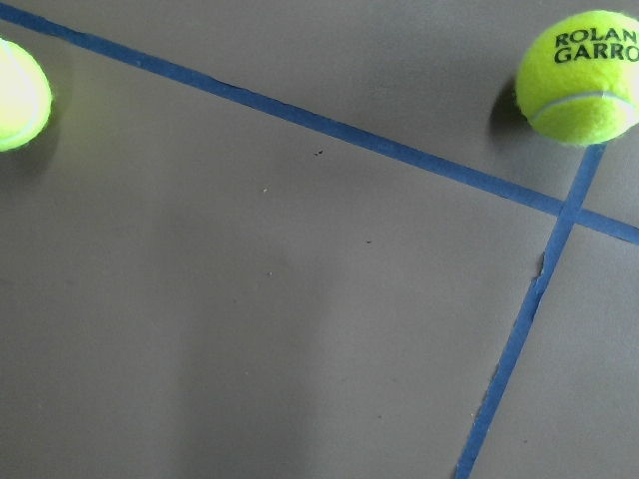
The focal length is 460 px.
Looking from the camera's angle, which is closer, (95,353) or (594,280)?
(594,280)

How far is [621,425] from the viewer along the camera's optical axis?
295mm

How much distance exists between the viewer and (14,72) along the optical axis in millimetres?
257

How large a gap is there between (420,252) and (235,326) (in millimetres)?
131

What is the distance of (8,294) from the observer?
0.314 meters

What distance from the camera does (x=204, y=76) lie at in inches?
11.63

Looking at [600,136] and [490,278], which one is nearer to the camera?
[600,136]

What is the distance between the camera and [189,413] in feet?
1.024

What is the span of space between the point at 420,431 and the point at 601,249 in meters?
0.163

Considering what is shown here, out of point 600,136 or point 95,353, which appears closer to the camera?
point 600,136

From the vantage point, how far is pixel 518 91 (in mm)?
255

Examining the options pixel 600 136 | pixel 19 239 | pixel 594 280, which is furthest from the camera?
pixel 19 239

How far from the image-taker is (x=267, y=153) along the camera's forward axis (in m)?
0.297

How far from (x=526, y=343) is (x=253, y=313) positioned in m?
0.177

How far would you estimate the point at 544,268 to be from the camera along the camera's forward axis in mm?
290

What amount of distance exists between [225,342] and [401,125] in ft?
0.598

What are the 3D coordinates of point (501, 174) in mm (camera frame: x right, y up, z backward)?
(113, 40, -288)

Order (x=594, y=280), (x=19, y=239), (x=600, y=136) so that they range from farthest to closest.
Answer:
(x=19, y=239) > (x=594, y=280) > (x=600, y=136)

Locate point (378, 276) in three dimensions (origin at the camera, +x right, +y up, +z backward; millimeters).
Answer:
(38, -25, -298)

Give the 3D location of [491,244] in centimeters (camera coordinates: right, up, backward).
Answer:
(10.8, -0.4, -29.2)

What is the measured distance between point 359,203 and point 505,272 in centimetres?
10.2

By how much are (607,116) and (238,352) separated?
252mm

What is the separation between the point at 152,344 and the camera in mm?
311
